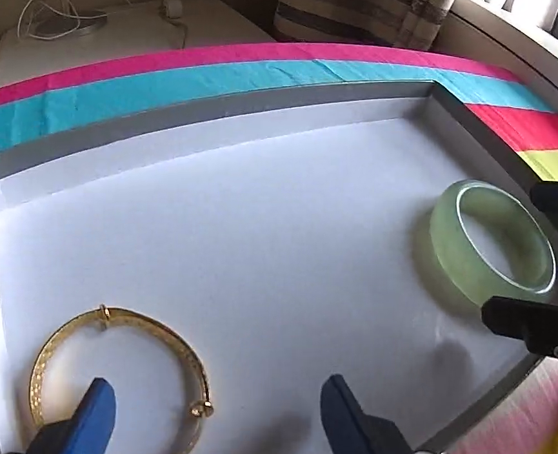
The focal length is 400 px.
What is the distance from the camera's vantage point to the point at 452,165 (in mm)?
238

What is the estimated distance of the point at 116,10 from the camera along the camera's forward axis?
73.3 cm

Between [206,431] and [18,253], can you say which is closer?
[206,431]

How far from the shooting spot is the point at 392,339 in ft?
0.486

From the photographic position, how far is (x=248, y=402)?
0.121 m

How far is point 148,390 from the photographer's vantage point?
11.6cm

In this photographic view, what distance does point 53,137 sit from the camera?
15.1 centimetres

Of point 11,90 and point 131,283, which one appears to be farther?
point 11,90

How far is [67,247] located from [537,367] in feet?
0.728

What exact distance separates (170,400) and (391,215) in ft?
0.443

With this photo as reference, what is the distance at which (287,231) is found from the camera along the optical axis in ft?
0.568

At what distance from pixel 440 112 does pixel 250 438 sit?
0.777 feet

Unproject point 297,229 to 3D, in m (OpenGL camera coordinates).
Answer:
(0.008, -0.001, -0.175)

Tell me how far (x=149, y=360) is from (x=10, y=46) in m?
0.781

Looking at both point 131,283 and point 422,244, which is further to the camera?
point 422,244

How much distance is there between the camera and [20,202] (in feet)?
0.511

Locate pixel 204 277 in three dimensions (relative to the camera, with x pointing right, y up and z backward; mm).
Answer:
(-29, -19, -150)
